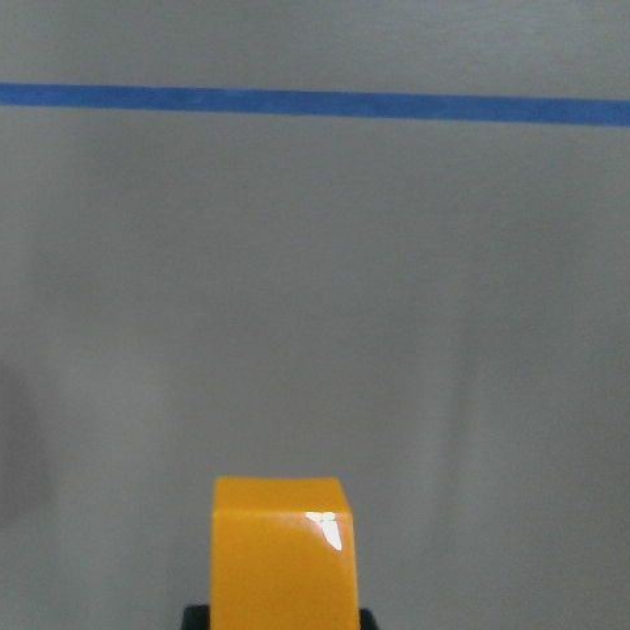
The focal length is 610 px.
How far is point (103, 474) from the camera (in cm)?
27.2
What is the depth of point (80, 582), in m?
0.274
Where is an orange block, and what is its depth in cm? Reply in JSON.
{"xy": [284, 541], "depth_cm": 13.0}
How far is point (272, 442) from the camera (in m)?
0.259
